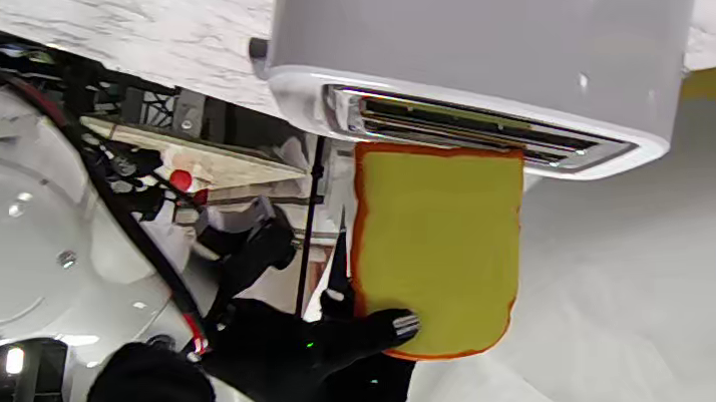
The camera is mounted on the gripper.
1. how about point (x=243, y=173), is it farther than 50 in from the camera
yep
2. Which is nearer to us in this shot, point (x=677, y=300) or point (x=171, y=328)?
point (x=171, y=328)
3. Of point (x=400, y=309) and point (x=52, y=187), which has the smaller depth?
point (x=52, y=187)
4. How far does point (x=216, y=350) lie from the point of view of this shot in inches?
about 12.4 in
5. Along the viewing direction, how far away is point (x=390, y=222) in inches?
about 13.5 in
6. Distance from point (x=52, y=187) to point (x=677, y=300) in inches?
about 26.7 in
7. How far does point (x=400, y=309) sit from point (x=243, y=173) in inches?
about 63.4 in
